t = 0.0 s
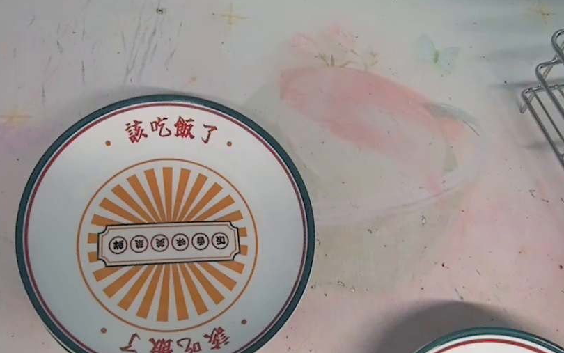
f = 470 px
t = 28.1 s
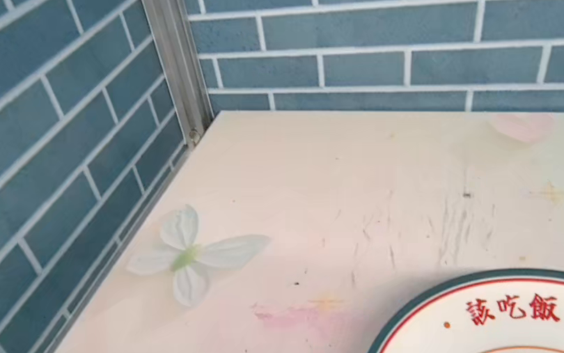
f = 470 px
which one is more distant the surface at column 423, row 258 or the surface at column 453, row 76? the surface at column 453, row 76
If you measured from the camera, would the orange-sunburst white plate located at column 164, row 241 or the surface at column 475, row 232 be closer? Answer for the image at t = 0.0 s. the orange-sunburst white plate located at column 164, row 241
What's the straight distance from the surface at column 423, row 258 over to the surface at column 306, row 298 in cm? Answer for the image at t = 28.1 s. 9.0 centimeters
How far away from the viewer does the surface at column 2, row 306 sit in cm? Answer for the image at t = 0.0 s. 28.6 centimeters
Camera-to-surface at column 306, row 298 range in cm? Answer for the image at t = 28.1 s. 32.7 centimeters
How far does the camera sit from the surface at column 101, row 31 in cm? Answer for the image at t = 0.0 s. 40.5 centimeters
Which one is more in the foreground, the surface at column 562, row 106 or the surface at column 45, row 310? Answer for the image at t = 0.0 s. the surface at column 45, row 310
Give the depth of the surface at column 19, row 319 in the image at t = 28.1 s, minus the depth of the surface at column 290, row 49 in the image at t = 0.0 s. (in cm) -7.6 centimeters
